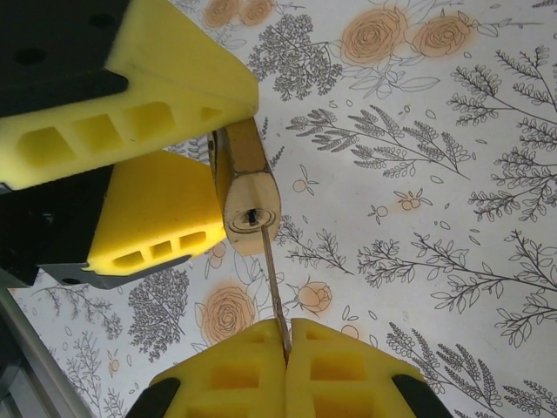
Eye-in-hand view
Taking depth into account, the surface at (387, 37) and the surface at (26, 344) are 37.2 centimeters apart.
Along the camera's viewing axis, the surface at (287, 71) is 23.5 centimeters out.
Out of the surface at (291, 185) and the surface at (50, 227), the one further from the camera is the surface at (291, 185).
